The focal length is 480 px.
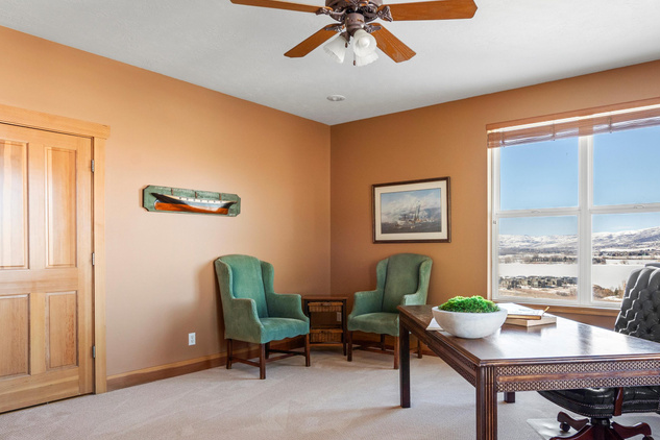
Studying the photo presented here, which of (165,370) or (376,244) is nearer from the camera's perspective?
(165,370)

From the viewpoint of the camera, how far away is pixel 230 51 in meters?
3.98

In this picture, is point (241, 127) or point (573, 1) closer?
point (573, 1)

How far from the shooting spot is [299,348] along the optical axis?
219 inches

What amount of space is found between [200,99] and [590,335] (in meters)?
4.08

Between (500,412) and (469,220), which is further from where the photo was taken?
(469,220)

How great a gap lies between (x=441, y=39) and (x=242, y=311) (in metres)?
2.93

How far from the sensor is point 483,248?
4.89 meters

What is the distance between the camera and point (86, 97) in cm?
411

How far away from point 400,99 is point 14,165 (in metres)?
3.49

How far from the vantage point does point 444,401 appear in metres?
3.52

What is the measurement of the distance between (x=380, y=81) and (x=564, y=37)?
1.69m

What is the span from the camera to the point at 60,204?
3.95m

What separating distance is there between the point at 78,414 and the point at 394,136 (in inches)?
161

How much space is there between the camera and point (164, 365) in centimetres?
448

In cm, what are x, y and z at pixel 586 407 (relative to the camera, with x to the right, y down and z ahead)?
(128, 93, 224)

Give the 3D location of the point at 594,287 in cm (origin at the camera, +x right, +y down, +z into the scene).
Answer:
(245, 62, 418)

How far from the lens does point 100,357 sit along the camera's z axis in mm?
4050

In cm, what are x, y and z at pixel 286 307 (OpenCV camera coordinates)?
(-43, 90, 494)

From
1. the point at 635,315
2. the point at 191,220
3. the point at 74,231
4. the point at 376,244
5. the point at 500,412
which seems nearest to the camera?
the point at 635,315

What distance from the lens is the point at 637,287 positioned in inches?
107

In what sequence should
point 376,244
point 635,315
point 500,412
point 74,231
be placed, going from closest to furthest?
point 635,315 < point 500,412 < point 74,231 < point 376,244

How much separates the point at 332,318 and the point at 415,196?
171 centimetres
